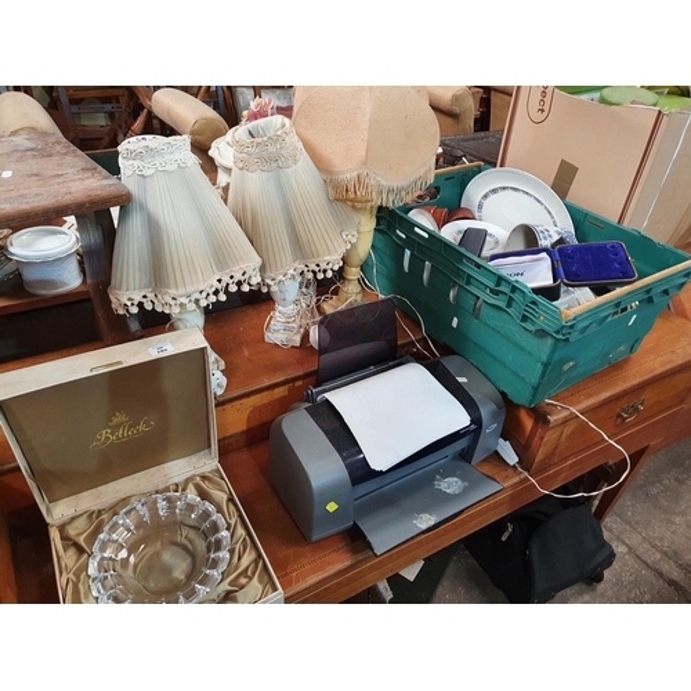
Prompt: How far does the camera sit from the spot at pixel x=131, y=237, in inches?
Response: Roughly 42.3 in.

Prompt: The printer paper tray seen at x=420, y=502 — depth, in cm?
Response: Roughly 129.6 cm.

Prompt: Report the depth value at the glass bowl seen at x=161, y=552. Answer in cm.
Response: Roughly 121.9 cm.

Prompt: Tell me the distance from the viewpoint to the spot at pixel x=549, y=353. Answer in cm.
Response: Roughly 123.8 cm.

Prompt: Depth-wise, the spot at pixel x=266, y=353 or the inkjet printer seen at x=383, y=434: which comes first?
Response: The inkjet printer seen at x=383, y=434.

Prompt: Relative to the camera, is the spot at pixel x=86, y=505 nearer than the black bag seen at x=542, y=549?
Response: Yes.

